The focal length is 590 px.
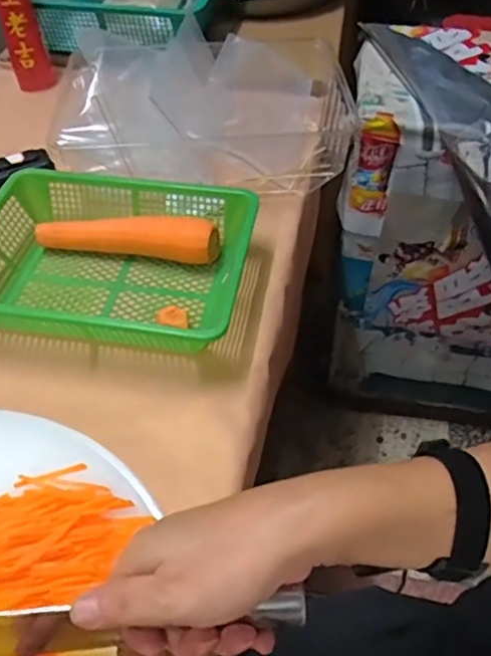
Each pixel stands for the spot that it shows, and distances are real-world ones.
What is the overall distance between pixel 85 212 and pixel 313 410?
820mm

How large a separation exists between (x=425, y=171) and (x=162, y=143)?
1.280 ft

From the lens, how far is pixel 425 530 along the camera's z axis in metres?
0.33

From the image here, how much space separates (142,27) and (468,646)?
92.8 cm

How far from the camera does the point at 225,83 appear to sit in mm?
884

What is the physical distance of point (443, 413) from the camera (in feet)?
4.37

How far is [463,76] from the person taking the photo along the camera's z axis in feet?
2.85

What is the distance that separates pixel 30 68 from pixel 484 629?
3.161ft

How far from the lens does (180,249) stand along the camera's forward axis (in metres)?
0.67

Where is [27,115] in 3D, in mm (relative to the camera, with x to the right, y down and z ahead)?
(-350, -342, 940)

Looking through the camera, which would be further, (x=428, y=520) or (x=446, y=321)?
(x=446, y=321)

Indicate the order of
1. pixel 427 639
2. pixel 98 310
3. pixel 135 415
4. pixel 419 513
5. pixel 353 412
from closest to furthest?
pixel 419 513 < pixel 427 639 < pixel 135 415 < pixel 98 310 < pixel 353 412

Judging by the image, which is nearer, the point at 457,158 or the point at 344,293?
the point at 457,158

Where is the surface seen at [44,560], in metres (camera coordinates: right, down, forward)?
(-0.142, 0.164, 0.428)

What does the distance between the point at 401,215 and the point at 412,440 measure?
24.09 inches

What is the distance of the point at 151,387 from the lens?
0.60 meters

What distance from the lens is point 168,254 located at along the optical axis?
0.68 metres

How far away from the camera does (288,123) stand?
876mm

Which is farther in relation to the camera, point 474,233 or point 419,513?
point 474,233

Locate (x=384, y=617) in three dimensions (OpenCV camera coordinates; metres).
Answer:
(0.115, 0.240, 0.498)

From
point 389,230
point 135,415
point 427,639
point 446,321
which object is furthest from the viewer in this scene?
point 446,321

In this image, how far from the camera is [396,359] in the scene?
1.20 meters

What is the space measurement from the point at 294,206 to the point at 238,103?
242 mm
